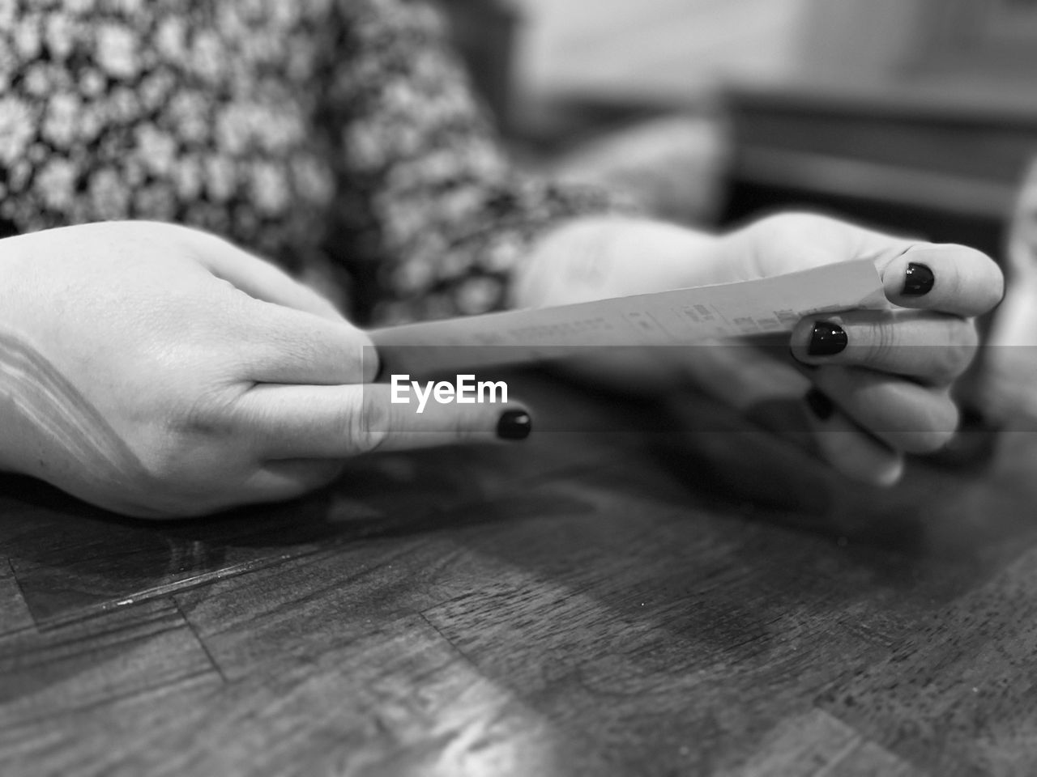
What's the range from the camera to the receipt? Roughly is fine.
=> Approximately 0.25 m.
